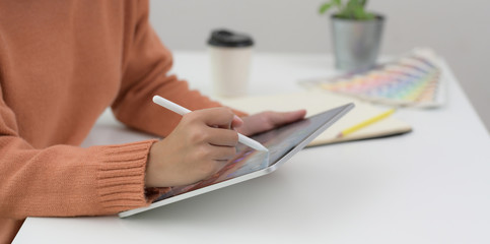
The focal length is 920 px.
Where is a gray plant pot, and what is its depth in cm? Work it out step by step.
Pixel: (356, 43)
Edge pixels: (343, 70), (376, 15)
Size in the image = sqrt((376 - 343)^2 + (70 - 15)^2) = 64 px
True size: about 12.0 cm
Distance = focal length * true size / size in the image = 920 * 12.0 / 64 = 172.5 cm
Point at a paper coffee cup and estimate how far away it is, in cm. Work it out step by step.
Pixel: (229, 62)
Edge pixels: (228, 31), (230, 96)
Size in the image = sqrt((230 - 228)^2 + (96 - 31)^2) = 65 px
True size: about 10.9 cm
Distance = focal length * true size / size in the image = 920 * 10.9 / 65 = 154.3 cm
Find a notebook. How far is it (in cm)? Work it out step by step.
Pixel: (325, 104)
Edge pixels: (215, 98), (410, 130)
Size in the image = sqrt((410 - 215)^2 + (130 - 98)^2) = 198 px
True size: about 30.8 cm
Distance = focal length * true size / size in the image = 920 * 30.8 / 198 = 143.1 cm
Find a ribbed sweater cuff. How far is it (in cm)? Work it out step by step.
Pixel: (123, 176)
Edge pixels: (115, 211), (131, 143)
Size in the image = sqrt((131 - 115)^2 + (211 - 143)^2) = 70 px
True size: about 8.1 cm
Distance = focal length * true size / size in the image = 920 * 8.1 / 70 = 106.5 cm
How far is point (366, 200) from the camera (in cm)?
113.2
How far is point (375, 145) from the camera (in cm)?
130.3
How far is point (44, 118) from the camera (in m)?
1.218
